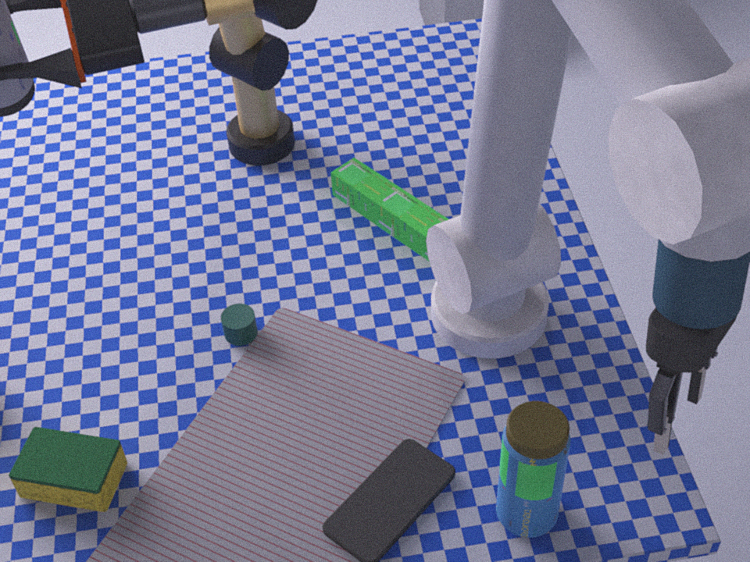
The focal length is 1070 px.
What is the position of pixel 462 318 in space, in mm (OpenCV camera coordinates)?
(98, 43, 1205)

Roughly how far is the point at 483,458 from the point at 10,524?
1.597 ft

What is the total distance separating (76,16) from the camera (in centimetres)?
104.0

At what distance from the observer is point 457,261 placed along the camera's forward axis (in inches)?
44.39

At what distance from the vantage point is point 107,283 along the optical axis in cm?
131.0

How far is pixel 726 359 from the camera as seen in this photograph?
2.371m

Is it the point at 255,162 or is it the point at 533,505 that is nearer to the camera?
the point at 533,505

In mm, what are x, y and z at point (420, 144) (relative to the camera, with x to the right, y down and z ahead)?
(63, -187, 1471)

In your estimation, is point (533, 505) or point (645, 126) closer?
point (645, 126)

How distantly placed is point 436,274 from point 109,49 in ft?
1.395

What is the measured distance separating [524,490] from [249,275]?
18.82 inches

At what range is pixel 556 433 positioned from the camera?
0.955 m

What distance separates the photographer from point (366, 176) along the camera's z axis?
53.85 inches

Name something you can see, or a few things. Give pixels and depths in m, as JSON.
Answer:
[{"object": "sponge", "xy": [69, 469], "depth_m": 1.078}, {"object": "box", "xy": [385, 204], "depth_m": 1.330}]

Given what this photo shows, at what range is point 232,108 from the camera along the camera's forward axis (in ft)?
5.055

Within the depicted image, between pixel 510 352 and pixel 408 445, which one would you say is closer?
pixel 408 445

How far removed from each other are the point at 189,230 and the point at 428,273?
0.314m

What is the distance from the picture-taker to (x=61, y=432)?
111.0 centimetres
